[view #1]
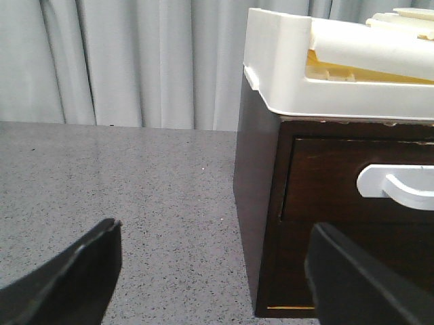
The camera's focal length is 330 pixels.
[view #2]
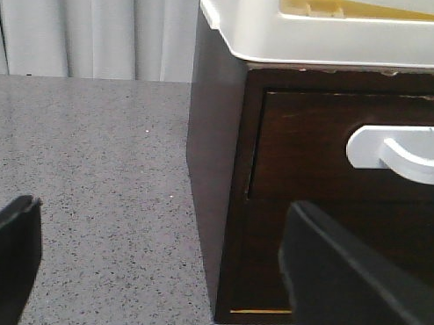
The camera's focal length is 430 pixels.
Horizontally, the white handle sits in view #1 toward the right.
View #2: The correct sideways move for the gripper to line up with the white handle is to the right.
